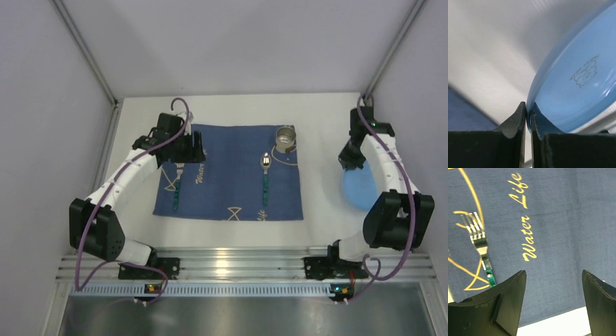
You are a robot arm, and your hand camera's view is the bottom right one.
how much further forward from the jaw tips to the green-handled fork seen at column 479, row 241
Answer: 96 mm
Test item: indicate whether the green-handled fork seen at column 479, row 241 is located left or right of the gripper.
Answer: left
